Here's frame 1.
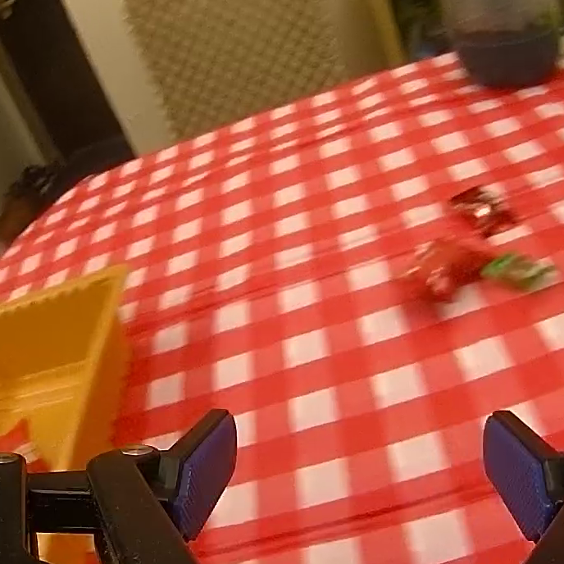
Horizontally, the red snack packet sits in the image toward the right.
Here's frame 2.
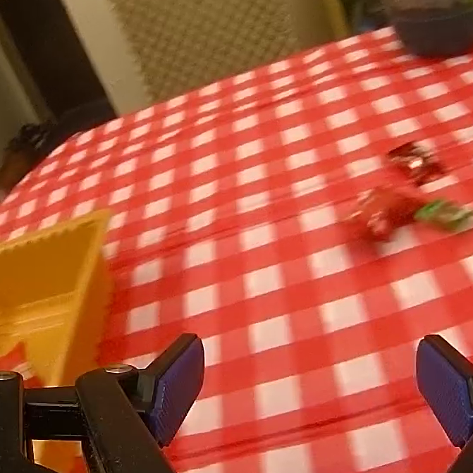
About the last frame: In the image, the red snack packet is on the right.
